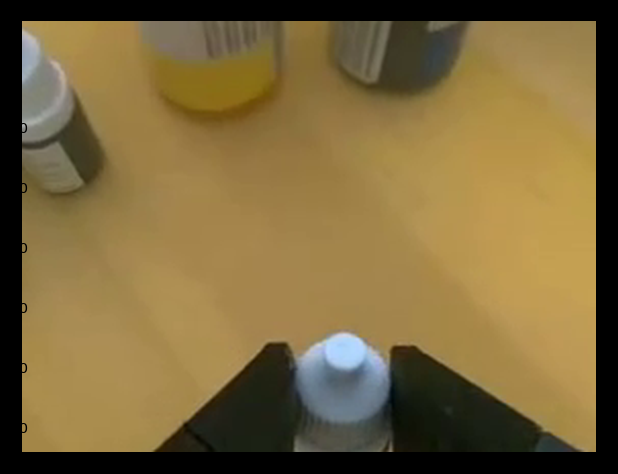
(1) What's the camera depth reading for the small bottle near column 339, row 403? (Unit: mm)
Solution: about 96 millimetres
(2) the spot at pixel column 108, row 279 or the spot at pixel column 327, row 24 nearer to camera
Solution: the spot at pixel column 108, row 279
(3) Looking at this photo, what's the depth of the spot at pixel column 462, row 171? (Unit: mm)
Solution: about 169 millimetres
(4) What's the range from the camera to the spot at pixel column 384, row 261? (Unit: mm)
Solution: about 157 millimetres
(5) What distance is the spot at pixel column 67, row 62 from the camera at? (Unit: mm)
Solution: about 179 millimetres
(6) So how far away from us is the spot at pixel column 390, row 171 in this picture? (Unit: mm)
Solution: about 168 millimetres
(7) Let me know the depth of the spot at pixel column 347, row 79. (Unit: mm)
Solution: about 180 millimetres
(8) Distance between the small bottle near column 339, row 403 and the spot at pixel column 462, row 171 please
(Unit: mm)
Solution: about 90 millimetres
